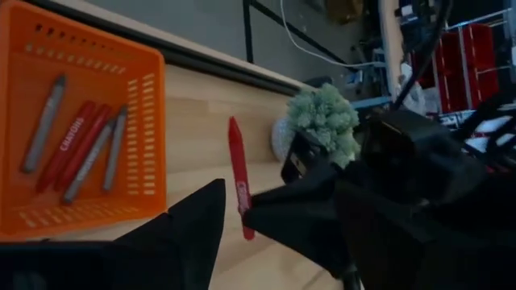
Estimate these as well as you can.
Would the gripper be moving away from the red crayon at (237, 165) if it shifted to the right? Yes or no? Yes.
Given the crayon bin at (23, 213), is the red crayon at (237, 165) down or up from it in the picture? Up.
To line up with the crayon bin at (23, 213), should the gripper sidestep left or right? Left.
